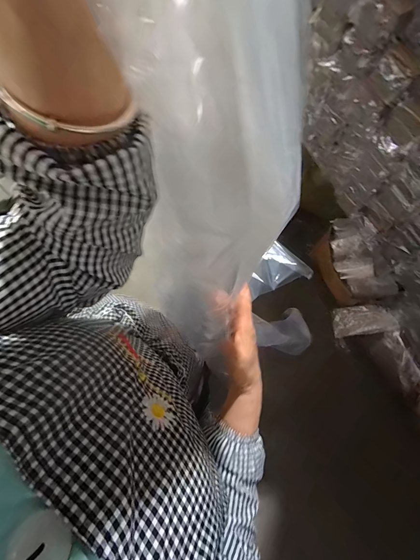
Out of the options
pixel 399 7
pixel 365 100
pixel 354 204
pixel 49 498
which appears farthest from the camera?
pixel 354 204

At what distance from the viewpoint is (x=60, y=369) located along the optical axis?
185mm

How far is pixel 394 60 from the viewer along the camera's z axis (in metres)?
0.504

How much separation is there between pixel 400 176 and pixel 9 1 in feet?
2.255

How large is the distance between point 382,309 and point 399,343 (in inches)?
5.96

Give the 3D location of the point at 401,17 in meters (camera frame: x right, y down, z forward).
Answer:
(0.335, -0.460, 0.477)

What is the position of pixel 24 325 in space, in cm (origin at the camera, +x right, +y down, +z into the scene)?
(-14.7, 3.6, 21.6)

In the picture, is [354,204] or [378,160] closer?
[378,160]

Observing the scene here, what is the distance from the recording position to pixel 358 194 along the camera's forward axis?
0.770 metres

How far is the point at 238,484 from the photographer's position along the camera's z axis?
0.361 meters

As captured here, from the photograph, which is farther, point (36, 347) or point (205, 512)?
point (205, 512)

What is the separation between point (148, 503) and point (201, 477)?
0.051m

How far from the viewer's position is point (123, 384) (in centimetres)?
22.0

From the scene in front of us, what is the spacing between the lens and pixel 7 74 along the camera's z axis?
11.5 centimetres

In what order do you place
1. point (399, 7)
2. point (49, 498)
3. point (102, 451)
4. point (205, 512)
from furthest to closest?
point (399, 7)
point (205, 512)
point (102, 451)
point (49, 498)

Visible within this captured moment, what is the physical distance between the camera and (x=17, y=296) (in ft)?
0.644

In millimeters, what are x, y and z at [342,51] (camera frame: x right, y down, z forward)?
(284, -491, 587)

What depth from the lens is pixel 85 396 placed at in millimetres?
192

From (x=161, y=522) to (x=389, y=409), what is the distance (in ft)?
4.490

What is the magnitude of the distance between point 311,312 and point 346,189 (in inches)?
29.44

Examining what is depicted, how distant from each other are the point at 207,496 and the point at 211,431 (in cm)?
18.7

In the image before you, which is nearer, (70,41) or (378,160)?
(70,41)

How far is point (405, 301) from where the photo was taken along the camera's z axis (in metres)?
1.182
